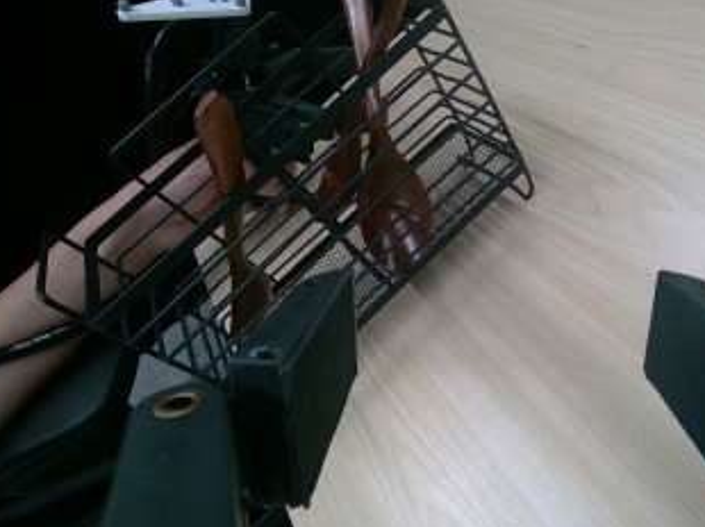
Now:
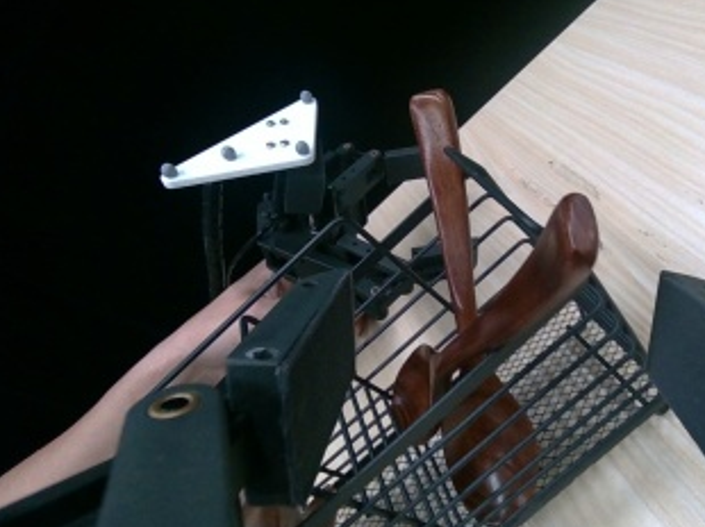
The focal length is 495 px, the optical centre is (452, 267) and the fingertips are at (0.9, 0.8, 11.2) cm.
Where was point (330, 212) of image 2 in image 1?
[263, 73]
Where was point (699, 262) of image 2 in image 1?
[554, 105]
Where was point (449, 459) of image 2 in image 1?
[360, 208]
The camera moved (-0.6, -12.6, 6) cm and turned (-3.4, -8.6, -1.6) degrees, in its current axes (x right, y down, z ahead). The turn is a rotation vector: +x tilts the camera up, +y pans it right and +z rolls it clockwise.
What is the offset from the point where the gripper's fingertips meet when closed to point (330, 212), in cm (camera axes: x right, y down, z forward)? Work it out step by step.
Same point in image 1: (263, 73)
Lens distortion: small
With the camera's turn undone = (263, 73) rotated by (3.4, 8.6, 1.6) degrees = (346, 44)
Parallax in y = 44 − 212 = -168 px
Pixels from centre = 44 − 267 = -223 px
Depth = (focal length × move down − pixels from centre × move ahead) ÷ parallax = (495 × (-12.6) − (-223) × 6) ÷ (-168) = (-6237 − (-1338)) ÷ (-168) = -4899 ÷ (-168) = 29.2 cm
Right of the camera = (x − centre x) × depth ÷ focal length = (330 − 452) × 29.2 ÷ 495 = -7.2 cm
Down from the camera = (y − centre y) × depth ÷ focal length = (212 − 267) × 29.2 ÷ 495 = -3.2 cm
Offset = (right, down, depth) − fingertips = (-7.2, -3.2, 29.2) − (0.9, 0.8, 11.2) = (-8.1, -4.0, 18.0) cm
Is that point where the fingertips would close? no
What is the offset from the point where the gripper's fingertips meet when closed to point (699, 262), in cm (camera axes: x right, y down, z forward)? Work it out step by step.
Same point in image 1: (554, 105)
Lens distortion: small
With the camera's turn undone = (554, 105) rotated by (3.4, 8.6, 1.6) degrees = (643, 68)
Parallax in y = 68 − 262 = -194 px
Pixels from centre = 68 − 267 = -199 px
Depth = (focal length × move down − pixels from centre × move ahead) ÷ parallax = (495 × (-12.6) − (-199) × 6) ÷ (-194) = (-6237 − (-1194)) ÷ (-194) = -5043 ÷ (-194) = 26.0 cm
Right of the camera = (x − centre x) × depth ÷ focal length = (699 − 452) × 26.0 ÷ 495 = 13.0 cm
Down from the camera = (y − centre y) × depth ÷ focal length = (262 − 267) × 26.0 ÷ 495 = -0.3 cm
Offset = (right, down, depth) − fingertips = (13.0, -0.3, 26.0) − (0.9, 0.8, 11.2) = (12.1, -1.1, 14.8) cm
Is that point where the fingertips would close? no
